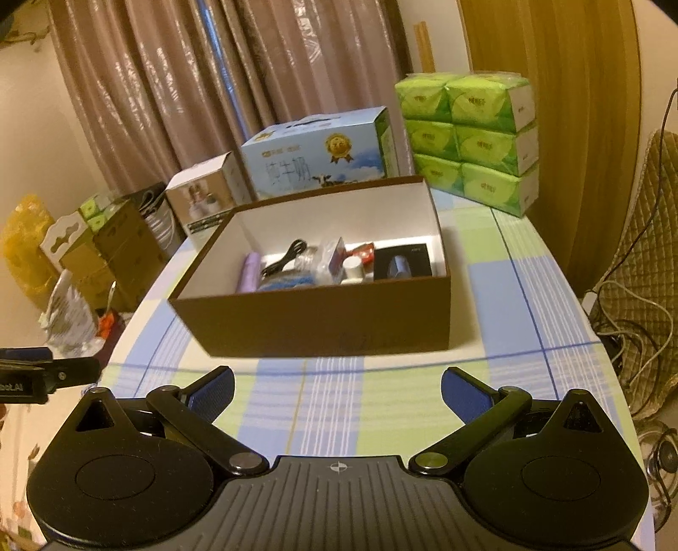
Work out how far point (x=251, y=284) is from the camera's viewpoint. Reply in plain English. Along the camera's viewing axis, point (x=251, y=284) is 20.9 in out.
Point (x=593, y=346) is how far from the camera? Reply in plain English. The distance from the camera to point (x=593, y=346) is 11.7 in.
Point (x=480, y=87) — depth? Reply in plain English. The depth of point (x=480, y=87) is 15.5 in.
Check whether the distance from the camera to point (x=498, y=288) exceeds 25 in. no
